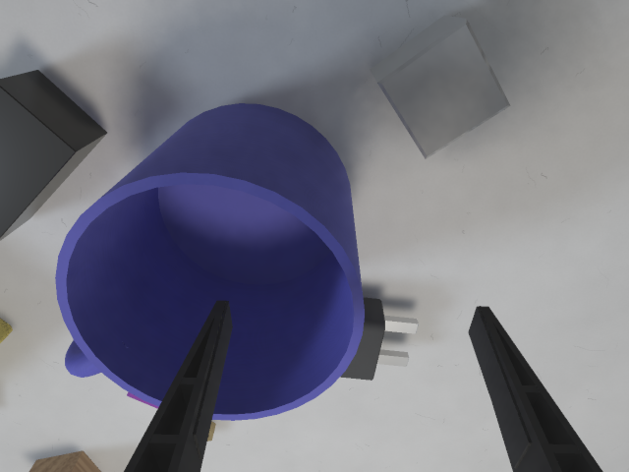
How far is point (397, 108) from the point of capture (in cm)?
14.5

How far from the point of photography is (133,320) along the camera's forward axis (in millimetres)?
158

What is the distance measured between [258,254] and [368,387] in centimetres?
10.7

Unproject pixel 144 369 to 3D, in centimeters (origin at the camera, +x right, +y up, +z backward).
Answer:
(-5.8, -4.6, -15.0)

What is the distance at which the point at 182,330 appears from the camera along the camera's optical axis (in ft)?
0.57

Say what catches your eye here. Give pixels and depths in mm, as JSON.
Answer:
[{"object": "cube", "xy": [440, 85], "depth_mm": 141}, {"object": "block", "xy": [37, 145], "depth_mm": 160}, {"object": "mug", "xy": [215, 252], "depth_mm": 206}]

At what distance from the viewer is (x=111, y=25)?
0.16 meters

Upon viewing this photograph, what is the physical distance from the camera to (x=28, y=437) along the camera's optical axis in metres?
0.28

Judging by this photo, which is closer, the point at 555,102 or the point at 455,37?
the point at 455,37

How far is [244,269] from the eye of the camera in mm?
210

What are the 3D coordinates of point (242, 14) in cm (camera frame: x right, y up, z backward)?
(-2.7, 8.2, -16.1)

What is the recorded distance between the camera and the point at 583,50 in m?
0.16

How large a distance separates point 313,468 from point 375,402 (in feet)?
0.24

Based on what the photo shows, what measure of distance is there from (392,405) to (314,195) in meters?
0.18

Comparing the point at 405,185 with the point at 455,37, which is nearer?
the point at 455,37

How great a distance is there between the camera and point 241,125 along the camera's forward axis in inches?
5.78

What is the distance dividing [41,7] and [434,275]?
0.650 feet

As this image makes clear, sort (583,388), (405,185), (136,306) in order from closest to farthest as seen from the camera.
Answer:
(136,306)
(405,185)
(583,388)
